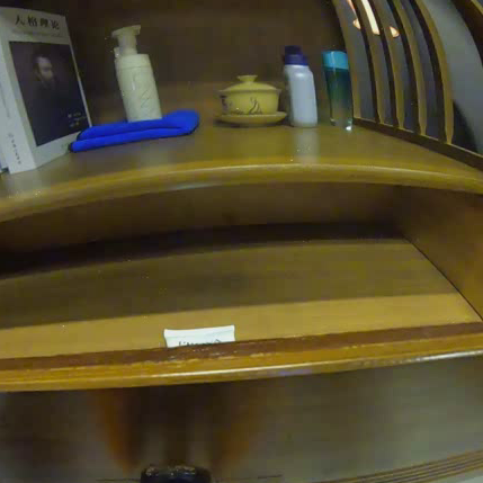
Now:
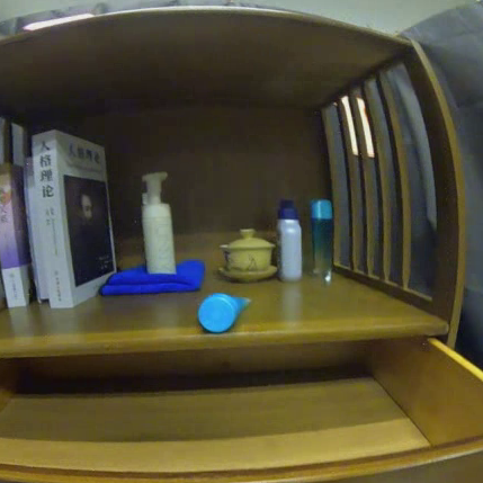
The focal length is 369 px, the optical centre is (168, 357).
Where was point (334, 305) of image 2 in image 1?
[360, 150]
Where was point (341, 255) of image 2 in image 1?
[363, 108]
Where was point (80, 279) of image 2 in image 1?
[42, 138]
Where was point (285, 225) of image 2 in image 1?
[293, 70]
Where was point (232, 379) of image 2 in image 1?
[240, 237]
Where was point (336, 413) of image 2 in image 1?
[371, 278]
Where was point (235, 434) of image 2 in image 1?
[247, 301]
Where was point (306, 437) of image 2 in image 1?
[338, 306]
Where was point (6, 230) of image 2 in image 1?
out of view
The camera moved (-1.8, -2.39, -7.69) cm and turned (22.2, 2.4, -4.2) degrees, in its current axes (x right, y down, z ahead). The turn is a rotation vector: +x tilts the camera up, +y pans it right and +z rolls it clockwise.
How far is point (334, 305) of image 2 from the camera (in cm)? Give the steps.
Same point in image 1: (360, 150)
Lens distortion: too large to triangulate
Estimated depth: about 37.3 cm
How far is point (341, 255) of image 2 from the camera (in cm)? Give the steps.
Same point in image 1: (363, 108)
Lens distortion: too large to triangulate
Estimated depth: about 55.9 cm
